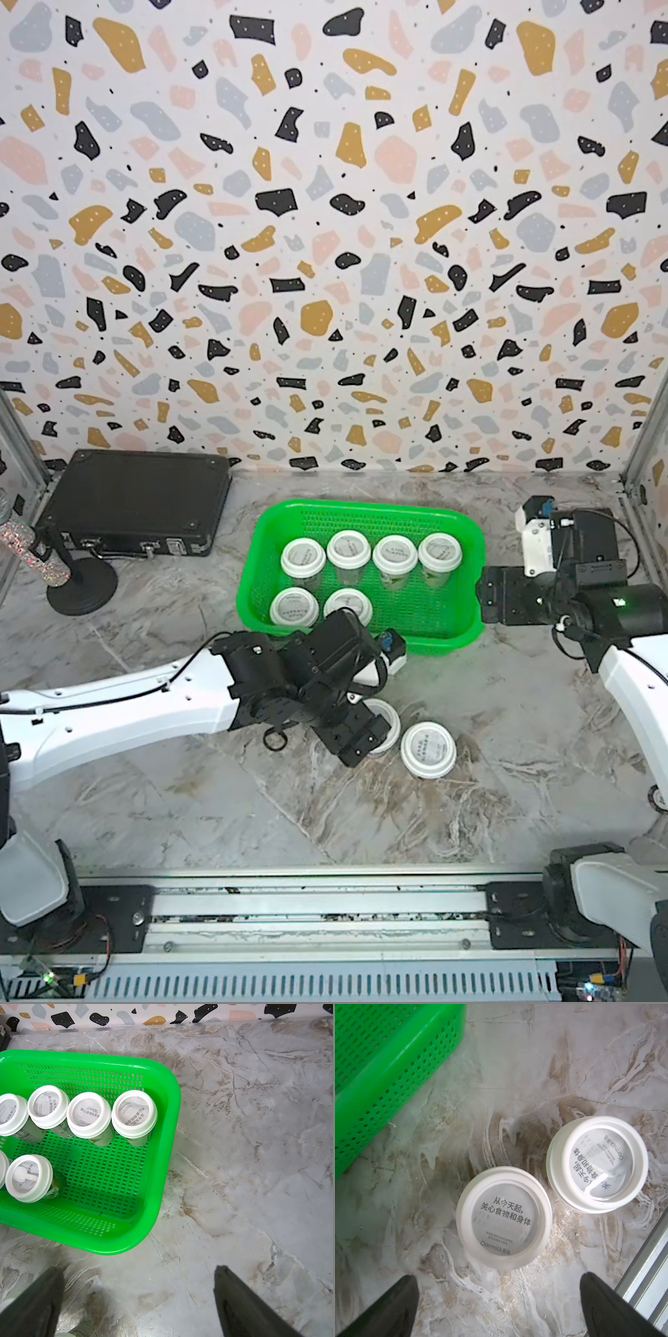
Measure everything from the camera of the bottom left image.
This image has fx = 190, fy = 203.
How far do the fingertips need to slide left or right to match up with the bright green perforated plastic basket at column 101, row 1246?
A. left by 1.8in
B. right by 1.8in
A. left by 1.8in
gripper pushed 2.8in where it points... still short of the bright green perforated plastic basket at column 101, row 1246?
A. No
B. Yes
B. Yes
